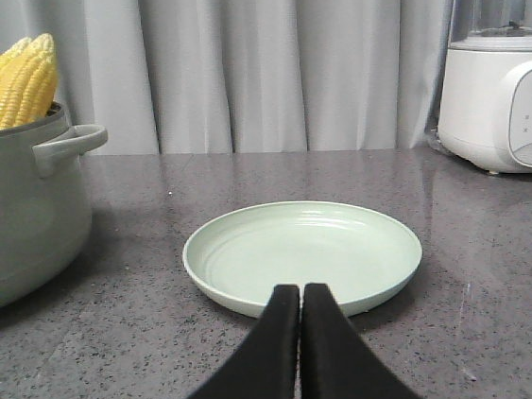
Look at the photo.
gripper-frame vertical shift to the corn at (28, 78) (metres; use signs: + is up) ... 0.029
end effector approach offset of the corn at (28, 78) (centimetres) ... 29.9
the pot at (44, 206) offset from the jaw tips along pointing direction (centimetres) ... 22.7
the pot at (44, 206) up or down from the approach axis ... down
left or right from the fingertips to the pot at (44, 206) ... left
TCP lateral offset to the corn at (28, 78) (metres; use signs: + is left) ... 0.227
